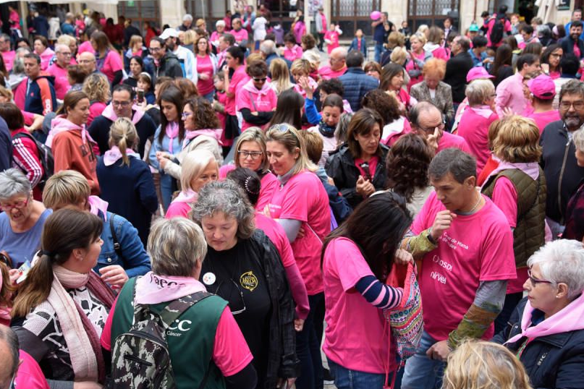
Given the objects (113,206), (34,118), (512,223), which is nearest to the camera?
(512,223)

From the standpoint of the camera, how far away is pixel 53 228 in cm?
247

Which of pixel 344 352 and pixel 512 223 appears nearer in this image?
pixel 344 352

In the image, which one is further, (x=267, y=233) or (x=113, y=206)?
(x=113, y=206)

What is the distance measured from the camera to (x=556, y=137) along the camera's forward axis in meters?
4.50

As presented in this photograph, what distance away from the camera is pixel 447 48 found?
40.4 feet

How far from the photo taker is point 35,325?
2.29 metres

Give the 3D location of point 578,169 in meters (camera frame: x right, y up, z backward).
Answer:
(2.04, 0.18, -4.22)

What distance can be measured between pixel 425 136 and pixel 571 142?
1.04 meters

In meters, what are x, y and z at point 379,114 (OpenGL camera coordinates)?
(0.74, 0.68, -4.99)

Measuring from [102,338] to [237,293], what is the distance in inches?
26.1

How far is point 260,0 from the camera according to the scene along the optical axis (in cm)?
2497

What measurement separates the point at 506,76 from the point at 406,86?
163 centimetres

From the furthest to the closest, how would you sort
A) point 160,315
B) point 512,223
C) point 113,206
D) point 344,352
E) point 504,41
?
point 504,41
point 113,206
point 512,223
point 344,352
point 160,315

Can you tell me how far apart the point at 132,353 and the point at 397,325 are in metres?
1.28

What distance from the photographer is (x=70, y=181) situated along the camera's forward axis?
341 centimetres

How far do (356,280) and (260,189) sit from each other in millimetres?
1279

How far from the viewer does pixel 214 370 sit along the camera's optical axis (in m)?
2.33

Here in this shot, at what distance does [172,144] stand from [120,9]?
22317 millimetres

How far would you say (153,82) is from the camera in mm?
8969

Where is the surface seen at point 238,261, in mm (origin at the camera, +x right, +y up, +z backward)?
(-262, -327, -2852)

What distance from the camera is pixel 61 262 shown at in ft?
8.10

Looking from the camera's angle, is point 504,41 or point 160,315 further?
point 504,41
